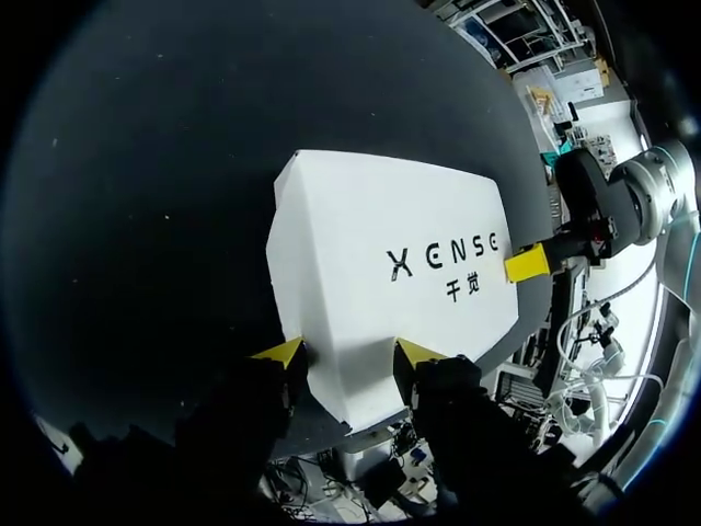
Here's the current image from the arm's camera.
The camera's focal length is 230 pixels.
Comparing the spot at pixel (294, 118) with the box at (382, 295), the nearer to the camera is the box at (382, 295).
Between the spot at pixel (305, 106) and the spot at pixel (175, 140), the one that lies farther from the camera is the spot at pixel (305, 106).
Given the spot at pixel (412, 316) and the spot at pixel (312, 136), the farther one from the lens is the spot at pixel (312, 136).
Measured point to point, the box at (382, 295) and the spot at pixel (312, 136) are 114 millimeters apart.
